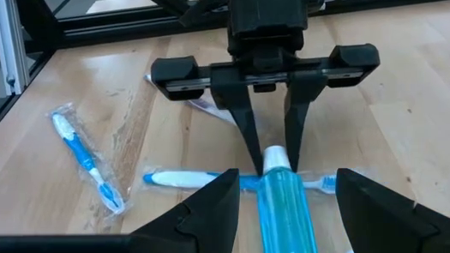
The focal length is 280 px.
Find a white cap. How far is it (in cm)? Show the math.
Position in the image: (275, 159)
Opposite edges: (264, 160), (286, 156)
Apparent size = √((286 - 264)² + (160 - 156)²) = 22 px
True size ≈ 1.8 cm
Distance from the camera = focal length · true size / apparent size = 280 · 1.8 / 22 = 22.9 cm
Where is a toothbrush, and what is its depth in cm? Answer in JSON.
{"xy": [111, 198], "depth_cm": 22.1}
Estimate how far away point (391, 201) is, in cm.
7.5
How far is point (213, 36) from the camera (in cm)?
41.1
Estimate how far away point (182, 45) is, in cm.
40.5
